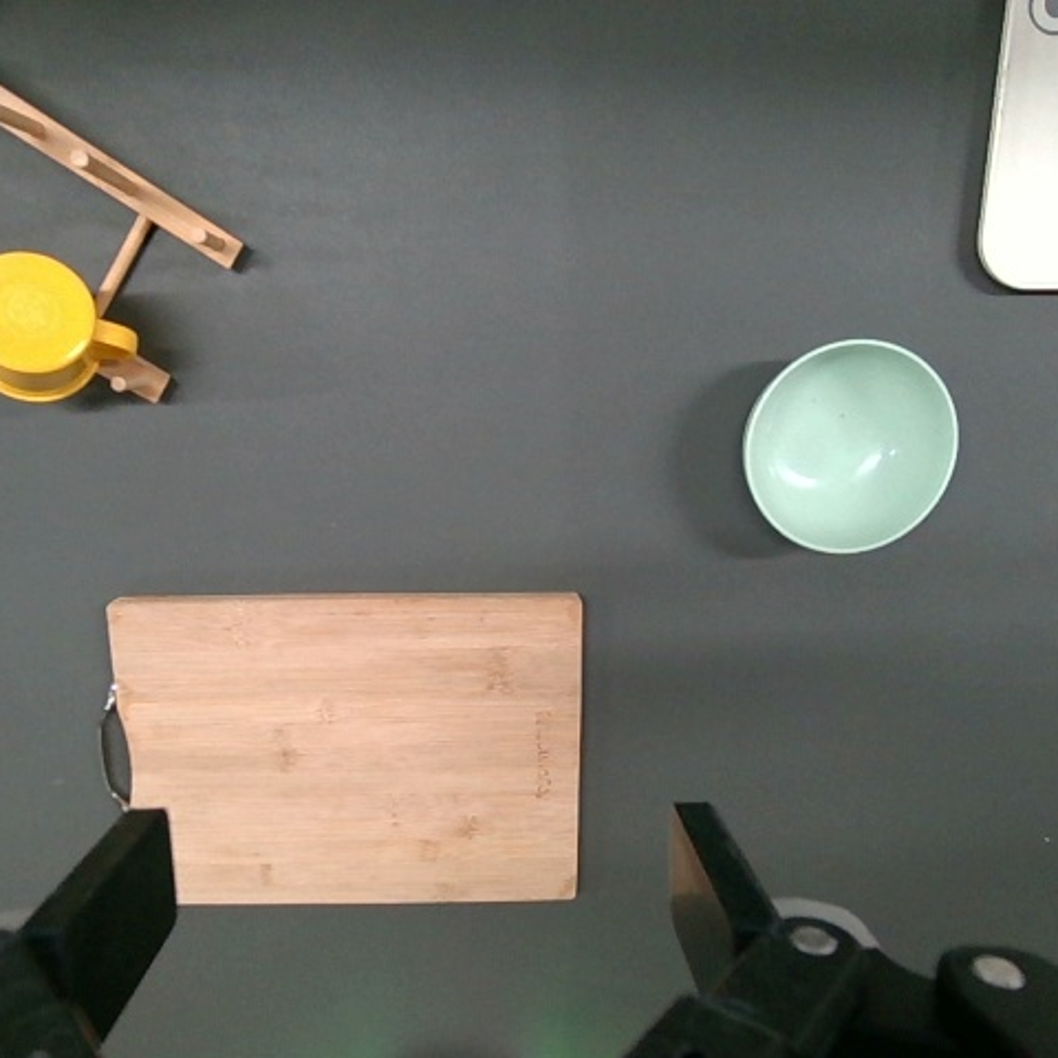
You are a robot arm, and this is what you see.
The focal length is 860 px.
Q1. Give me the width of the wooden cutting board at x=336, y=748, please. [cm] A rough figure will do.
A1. 33 cm.

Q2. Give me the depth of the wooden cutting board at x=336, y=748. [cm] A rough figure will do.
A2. 62 cm.

